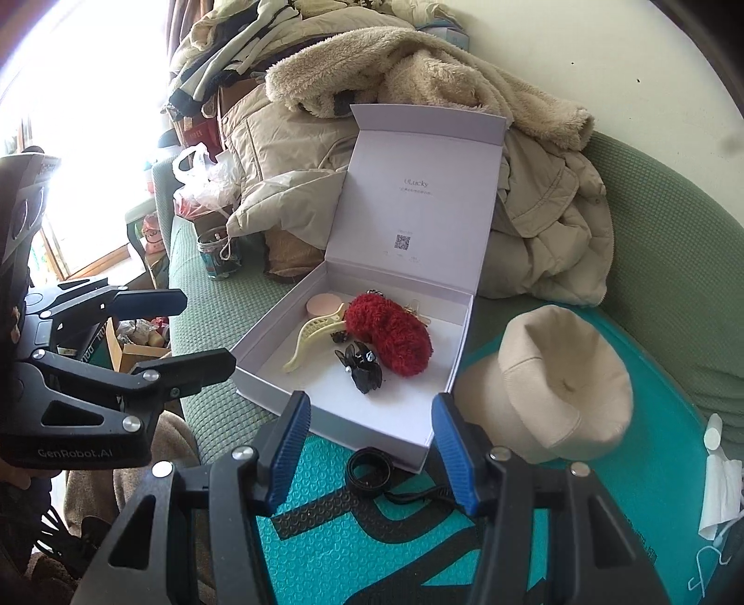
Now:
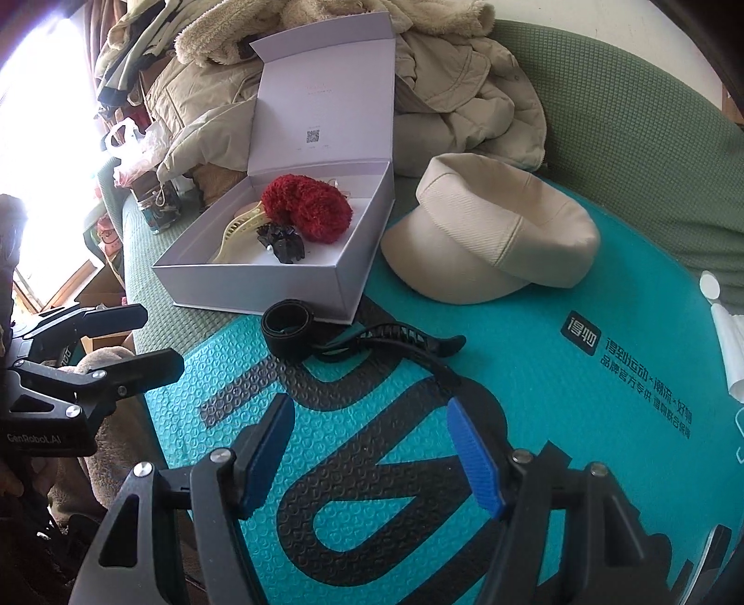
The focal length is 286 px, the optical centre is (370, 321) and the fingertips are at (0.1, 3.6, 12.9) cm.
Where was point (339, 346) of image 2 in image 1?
[408, 494]
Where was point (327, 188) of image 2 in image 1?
[416, 327]
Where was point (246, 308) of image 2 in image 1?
[321, 432]
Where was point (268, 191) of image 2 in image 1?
[356, 311]
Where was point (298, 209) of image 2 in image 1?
[385, 341]
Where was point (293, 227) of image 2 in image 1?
[372, 349]
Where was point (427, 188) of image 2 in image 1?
[513, 367]
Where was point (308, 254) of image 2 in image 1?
[385, 384]
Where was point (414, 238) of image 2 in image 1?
[487, 404]
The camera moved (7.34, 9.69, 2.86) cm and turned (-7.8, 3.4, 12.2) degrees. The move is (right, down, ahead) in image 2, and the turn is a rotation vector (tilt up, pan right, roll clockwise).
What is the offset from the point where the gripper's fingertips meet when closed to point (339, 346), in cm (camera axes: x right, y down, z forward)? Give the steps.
In image 1: (408, 494)
Lens distortion: too large to triangulate
Estimated depth ~ 20.6 cm
Right of the camera = (x - centre x) * depth / focal length = (339 - 370) * 20.6 / 286 = -2.2 cm
Down from the camera = (y - centre y) * depth / focal length = (346 - 321) * 20.6 / 286 = 1.8 cm
Offset = (right, down, depth) - fingertips = (-2.2, 1.8, 20.6) - (0.1, 3.6, 12.9) = (-2.3, -1.8, 7.7) cm
Between the fingers? no
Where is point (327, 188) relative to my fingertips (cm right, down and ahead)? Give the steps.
In image 1: (416, 327)
Lens distortion: too large to triangulate
Estimated depth ~ 27.6 cm
Right of the camera ~ -4.5 cm
Down from the camera ~ -14.1 cm
Offset = (right, down, depth) - fingertips = (-4.5, -14.1, 27.6) - (0.1, 3.6, 12.9) = (-4.6, -17.7, 14.7) cm
Between the fingers? no
